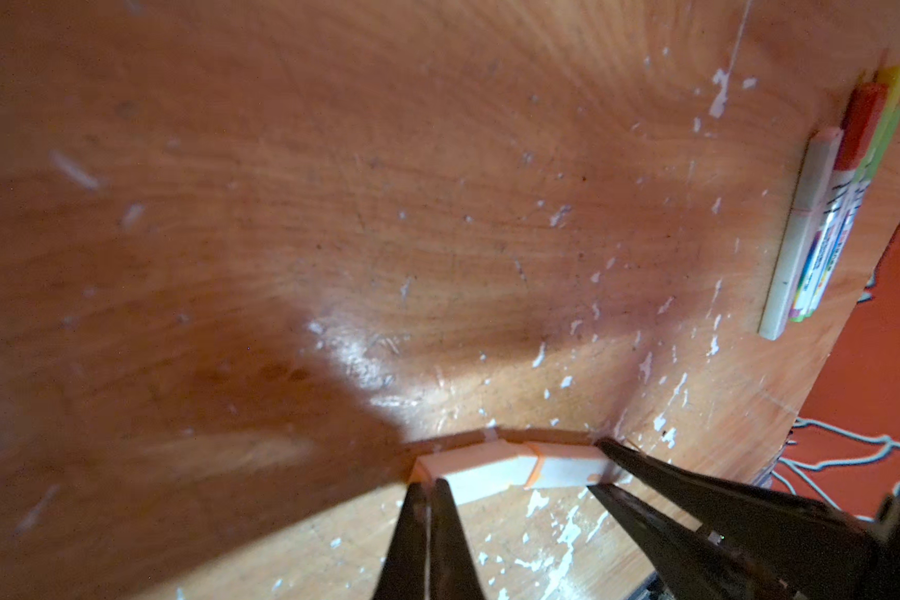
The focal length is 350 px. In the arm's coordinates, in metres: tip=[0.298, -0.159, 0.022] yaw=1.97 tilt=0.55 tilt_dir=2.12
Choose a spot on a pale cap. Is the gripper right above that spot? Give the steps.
Pale cap: pixel (471, 468)
Going straight down, the gripper lands at: (399, 474)
Offset right in the picture ≈ 0.020 m
Offset up in the picture ≈ -0.002 m
Picture right, in the arm's axes = (cos(yaw), sin(yaw)) = (cos(1.97), sin(1.97)) = (-0.389, 0.921)
Picture up, in the arm's axes = (-sin(yaw), cos(yaw)) = (-0.921, -0.389)
Move = offset right × picture right + offset up × picture up = 0.020 × (-0.389, 0.921) + (-0.002) × (-0.921, -0.389) = (-0.006, 0.019) m
Goal = tip + move = (0.298, -0.159) + (-0.006, 0.019) = (0.292, -0.140) m
Length of the move = √((-0.006)² + 0.019²) = 0.01992 m
Lined up (within 0.02 m)? 0.01992 < 0.02, so yes
